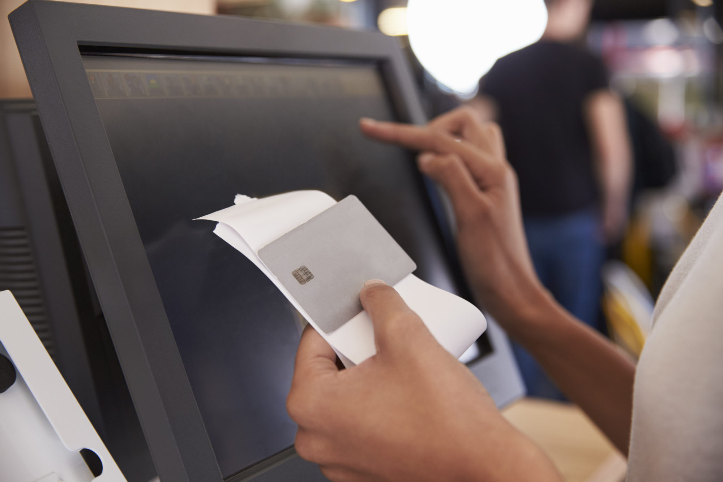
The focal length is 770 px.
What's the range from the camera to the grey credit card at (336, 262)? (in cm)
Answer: 39.3 centimetres
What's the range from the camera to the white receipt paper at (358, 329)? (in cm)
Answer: 38.3 centimetres
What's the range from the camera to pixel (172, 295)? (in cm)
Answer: 38.6 centimetres
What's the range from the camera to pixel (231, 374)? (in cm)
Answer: 39.9 centimetres
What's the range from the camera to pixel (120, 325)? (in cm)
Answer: 36.3 centimetres
